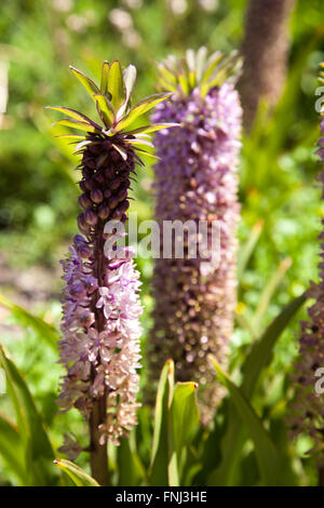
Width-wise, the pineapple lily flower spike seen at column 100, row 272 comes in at 2 in.
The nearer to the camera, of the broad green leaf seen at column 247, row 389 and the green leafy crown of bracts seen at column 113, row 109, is the green leafy crown of bracts.
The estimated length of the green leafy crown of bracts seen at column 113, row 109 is 4 in.
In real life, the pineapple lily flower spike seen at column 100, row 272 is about 11 in long.
